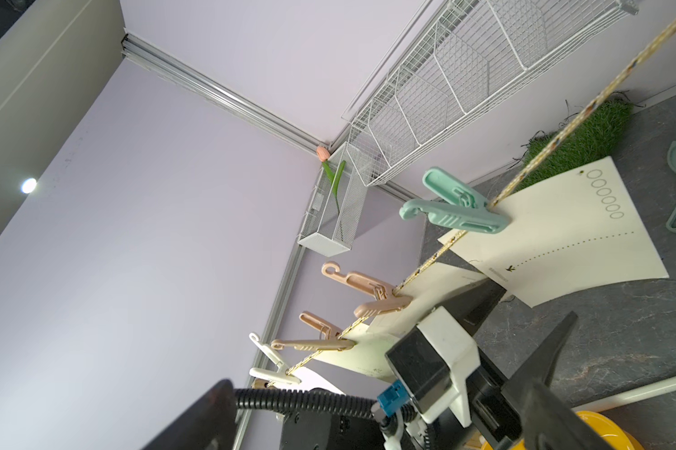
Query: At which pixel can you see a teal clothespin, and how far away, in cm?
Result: <456, 208>, 17 centimetres
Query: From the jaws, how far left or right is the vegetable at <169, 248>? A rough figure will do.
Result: I don't see the vegetable anywhere in the frame.
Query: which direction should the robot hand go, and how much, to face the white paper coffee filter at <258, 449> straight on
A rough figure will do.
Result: I don't see any white paper coffee filter in this image.
